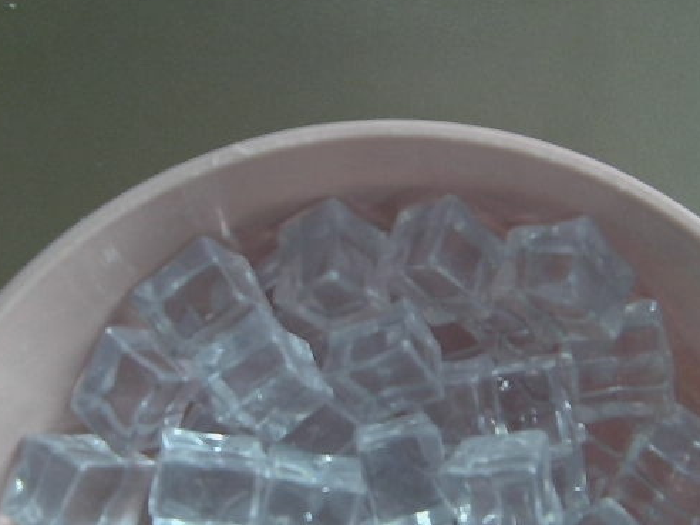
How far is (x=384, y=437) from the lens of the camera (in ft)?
0.524

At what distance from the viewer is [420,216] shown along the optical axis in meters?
0.156

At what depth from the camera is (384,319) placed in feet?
0.520

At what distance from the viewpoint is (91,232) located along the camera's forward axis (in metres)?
0.128

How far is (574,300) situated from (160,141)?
0.492 feet

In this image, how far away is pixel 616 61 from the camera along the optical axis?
0.763 ft

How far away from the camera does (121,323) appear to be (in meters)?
0.158

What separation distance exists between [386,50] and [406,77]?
0.012 metres

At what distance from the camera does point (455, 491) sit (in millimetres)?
156

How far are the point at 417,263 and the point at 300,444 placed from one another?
0.174ft

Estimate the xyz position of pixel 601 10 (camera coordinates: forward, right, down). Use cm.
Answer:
(23.4, 8.9, -9.0)

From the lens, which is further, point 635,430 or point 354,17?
point 354,17

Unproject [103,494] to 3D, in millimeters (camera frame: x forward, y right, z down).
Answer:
(155, -58, 55)

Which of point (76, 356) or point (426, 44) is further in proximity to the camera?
point (426, 44)

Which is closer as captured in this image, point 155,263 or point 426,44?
point 155,263

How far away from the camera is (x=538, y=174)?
0.458 feet

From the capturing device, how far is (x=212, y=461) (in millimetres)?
159

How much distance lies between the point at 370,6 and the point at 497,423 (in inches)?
5.98

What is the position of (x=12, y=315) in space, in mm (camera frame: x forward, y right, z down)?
(129, -65, 10)

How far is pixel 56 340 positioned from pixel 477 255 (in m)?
0.096

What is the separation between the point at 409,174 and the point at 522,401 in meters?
0.063
